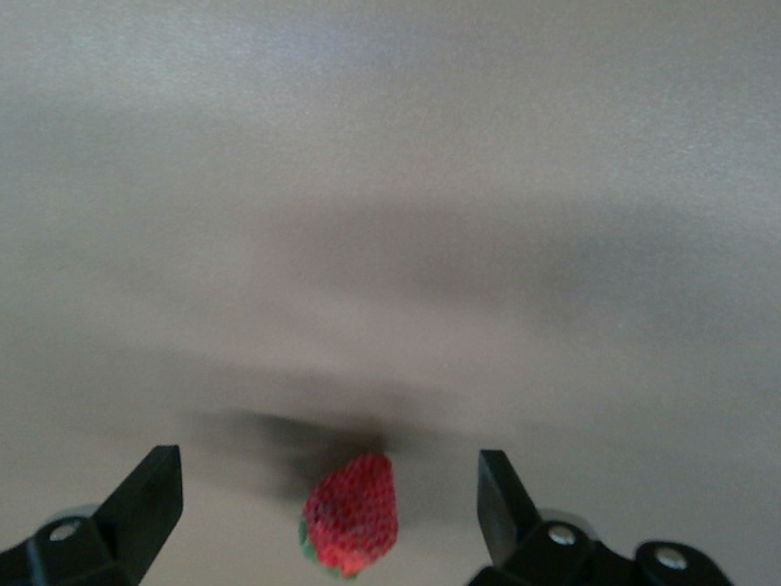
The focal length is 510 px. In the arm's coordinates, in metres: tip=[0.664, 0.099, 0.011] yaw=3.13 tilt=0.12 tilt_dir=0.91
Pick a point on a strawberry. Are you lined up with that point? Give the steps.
Strawberry: pixel (353, 531)
Going straight down, the gripper lands at: (338, 440)
Gap right in the picture ≈ 0.007 m
Gap up in the picture ≈ -0.016 m
Picture right, in the arm's axes = (cos(yaw), sin(yaw)) = (cos(3.13), sin(3.13)) = (-1.000, 0.012)
Picture up, in the arm's axes = (-sin(yaw), cos(yaw)) = (-0.012, -1.000)
Move = gap right × picture right + gap up × picture up = 0.007 × (-1.000, 0.012) + (-0.016) × (-0.012, -1.000) = (-0.007, 0.016) m
Goal = tip + move = (0.664, 0.099) + (-0.007, 0.016) = (0.657, 0.115) m
Length of the move = √((-0.007)² + 0.016²) = 0.017 m
Lined up (within 0.02 m)? 0.017 < 0.02, so yes
